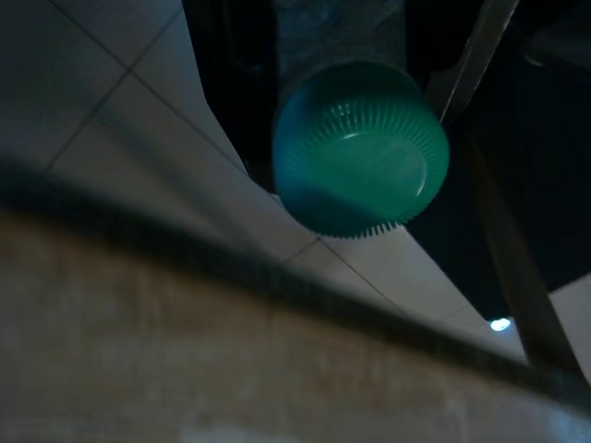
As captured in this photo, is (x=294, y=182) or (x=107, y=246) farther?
(x=107, y=246)

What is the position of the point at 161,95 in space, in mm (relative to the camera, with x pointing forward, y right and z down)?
(641, -239, -236)

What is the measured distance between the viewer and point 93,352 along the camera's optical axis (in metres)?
0.080

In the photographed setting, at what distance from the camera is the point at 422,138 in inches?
2.38

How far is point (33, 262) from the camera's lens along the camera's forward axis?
0.078 meters

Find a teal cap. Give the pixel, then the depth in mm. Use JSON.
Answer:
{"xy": [360, 147], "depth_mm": 59}

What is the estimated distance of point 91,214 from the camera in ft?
0.252

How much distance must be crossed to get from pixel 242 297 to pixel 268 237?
28.07 inches

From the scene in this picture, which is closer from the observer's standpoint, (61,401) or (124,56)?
(61,401)

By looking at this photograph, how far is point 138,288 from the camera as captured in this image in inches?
3.61

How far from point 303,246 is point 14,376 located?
750mm

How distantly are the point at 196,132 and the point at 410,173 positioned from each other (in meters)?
0.684

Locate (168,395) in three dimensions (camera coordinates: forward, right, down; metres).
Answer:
(0.089, -0.031, 0.040)

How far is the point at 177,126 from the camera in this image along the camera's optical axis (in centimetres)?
68.1

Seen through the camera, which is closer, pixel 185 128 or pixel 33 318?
pixel 33 318

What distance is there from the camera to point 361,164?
61 millimetres

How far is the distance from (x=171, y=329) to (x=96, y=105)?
690 millimetres

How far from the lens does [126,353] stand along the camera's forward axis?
0.282 feet
